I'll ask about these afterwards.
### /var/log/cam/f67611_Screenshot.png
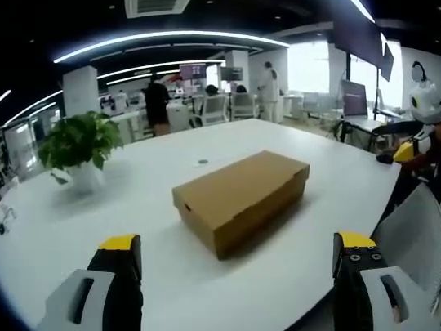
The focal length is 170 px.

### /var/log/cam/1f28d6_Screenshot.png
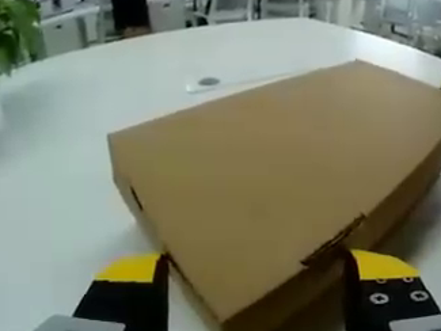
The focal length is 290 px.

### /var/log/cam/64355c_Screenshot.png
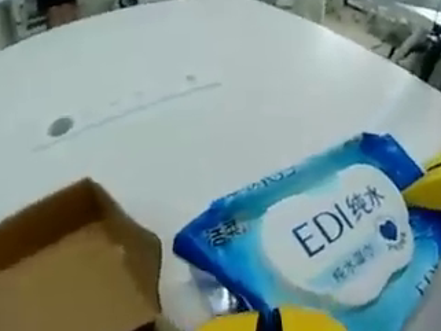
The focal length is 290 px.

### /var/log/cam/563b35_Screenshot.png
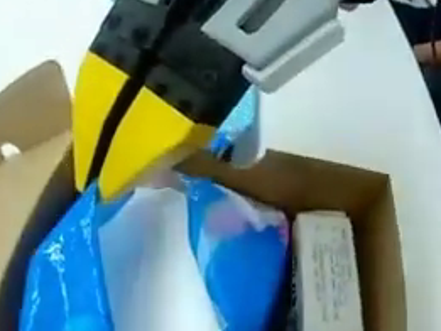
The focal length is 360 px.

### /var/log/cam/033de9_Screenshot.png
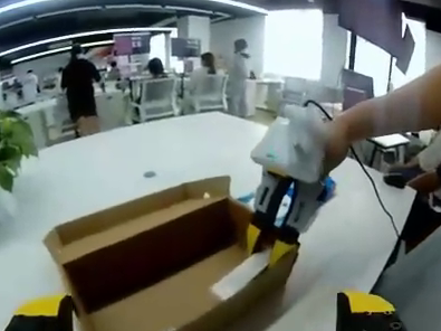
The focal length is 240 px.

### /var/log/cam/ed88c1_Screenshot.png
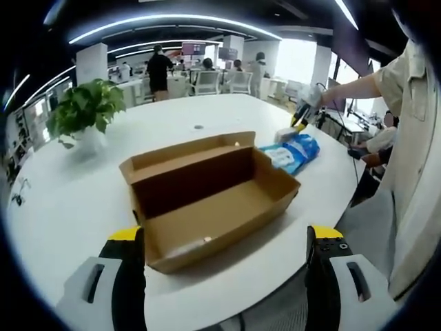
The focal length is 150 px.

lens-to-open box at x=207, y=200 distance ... 32.1 centimetres
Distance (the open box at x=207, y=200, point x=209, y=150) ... 18.9 centimetres
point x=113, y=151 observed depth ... 43.6 centimetres
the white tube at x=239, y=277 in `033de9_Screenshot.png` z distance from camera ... 27.6 centimetres
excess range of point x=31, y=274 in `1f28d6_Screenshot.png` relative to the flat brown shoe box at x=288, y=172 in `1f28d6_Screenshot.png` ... 5.8 centimetres
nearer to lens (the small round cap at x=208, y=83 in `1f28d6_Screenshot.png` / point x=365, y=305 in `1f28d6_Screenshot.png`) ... point x=365, y=305 in `1f28d6_Screenshot.png`
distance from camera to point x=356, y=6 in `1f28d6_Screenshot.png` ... 372.2 centimetres
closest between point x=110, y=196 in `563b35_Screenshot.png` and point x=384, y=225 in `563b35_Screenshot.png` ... point x=110, y=196 in `563b35_Screenshot.png`
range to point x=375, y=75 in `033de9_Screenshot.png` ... 363.4 centimetres
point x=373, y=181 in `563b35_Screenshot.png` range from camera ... 15.8 centimetres
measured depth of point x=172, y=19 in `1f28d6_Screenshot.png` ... 274.6 centimetres
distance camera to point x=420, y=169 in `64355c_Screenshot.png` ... 16.9 centimetres
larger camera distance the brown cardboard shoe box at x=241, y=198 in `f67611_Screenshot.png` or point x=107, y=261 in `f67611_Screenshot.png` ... the brown cardboard shoe box at x=241, y=198 in `f67611_Screenshot.png`
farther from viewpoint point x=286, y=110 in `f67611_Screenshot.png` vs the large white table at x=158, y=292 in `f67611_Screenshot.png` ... point x=286, y=110 in `f67611_Screenshot.png`
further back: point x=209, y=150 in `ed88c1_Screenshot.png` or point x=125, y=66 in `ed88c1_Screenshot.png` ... point x=125, y=66 in `ed88c1_Screenshot.png`
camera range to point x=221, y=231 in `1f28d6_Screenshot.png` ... 11.7 centimetres
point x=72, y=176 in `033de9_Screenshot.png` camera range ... 63.6 centimetres
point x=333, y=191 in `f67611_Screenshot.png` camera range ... 42.6 centimetres
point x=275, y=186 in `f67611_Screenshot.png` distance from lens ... 33.2 centimetres
